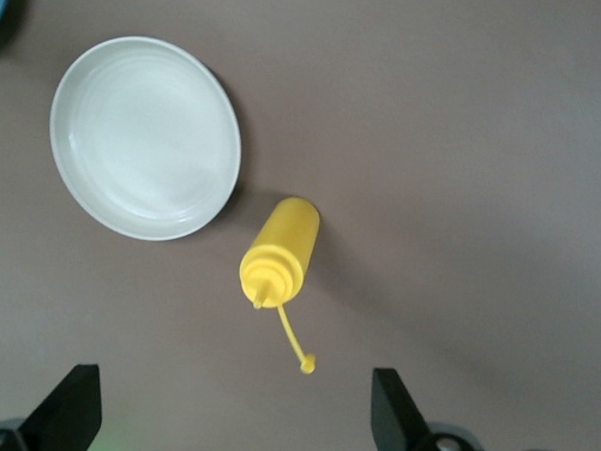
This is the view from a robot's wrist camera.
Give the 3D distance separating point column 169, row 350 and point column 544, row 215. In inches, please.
16.8
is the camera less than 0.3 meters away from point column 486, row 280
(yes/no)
No
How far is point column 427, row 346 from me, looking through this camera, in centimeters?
49.7
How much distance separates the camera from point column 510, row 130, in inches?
16.4
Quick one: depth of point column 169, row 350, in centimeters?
55.3
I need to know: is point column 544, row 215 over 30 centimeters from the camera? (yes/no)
Yes
